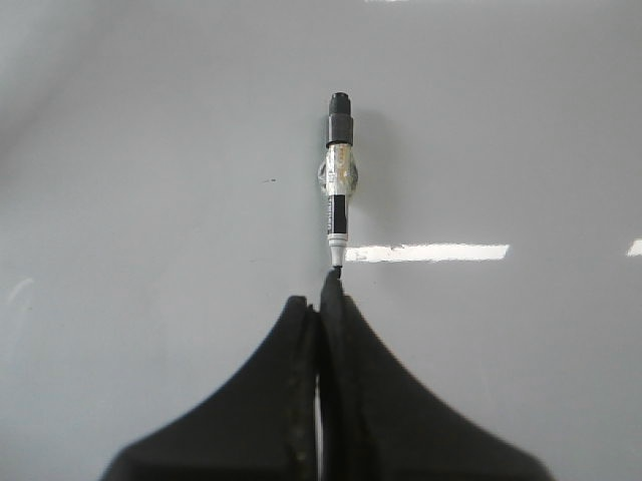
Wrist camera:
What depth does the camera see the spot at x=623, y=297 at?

Roughly 35.7 centimetres.

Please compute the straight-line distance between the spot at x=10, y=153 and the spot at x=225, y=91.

Roughly 17.1 centimetres.

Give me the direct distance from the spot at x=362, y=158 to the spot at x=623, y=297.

Roughly 21.3 centimetres.

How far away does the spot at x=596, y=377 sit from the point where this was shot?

Roughly 34.8 centimetres.

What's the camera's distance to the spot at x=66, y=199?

Roughly 37.3 centimetres.

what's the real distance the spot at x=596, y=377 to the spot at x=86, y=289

Roughly 36.8 centimetres.

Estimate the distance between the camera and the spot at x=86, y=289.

Roughly 35.9 centimetres.

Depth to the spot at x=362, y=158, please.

Roughly 37.4 centimetres.

